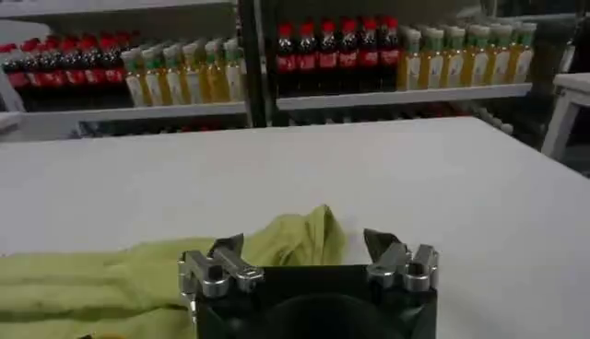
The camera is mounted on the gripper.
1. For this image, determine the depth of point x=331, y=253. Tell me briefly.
The camera is separated from point x=331, y=253 by 28.9 cm.
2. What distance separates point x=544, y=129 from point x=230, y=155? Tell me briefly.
A straight line from point x=544, y=129 to point x=230, y=155 would be 112.1 cm long.
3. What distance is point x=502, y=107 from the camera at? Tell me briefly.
Relative to the camera, point x=502, y=107 sits at a depth of 123.2 cm.
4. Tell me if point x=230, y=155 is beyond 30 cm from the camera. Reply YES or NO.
YES
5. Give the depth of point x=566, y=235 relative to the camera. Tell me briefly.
Measured from the camera, point x=566, y=235 is 29.7 cm away.
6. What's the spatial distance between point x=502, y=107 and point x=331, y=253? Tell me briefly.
Between point x=502, y=107 and point x=331, y=253, the distance is 128.7 cm.
